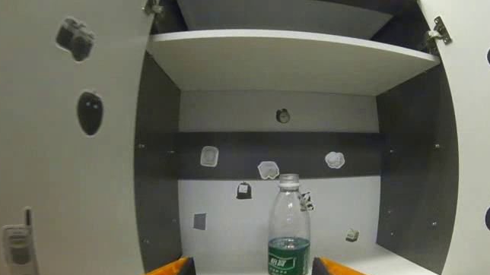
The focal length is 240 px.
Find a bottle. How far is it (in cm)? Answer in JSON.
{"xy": [288, 247], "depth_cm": 29.9}
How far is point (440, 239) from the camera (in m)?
0.30
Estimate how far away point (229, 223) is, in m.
0.52
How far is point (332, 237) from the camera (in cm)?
53.4
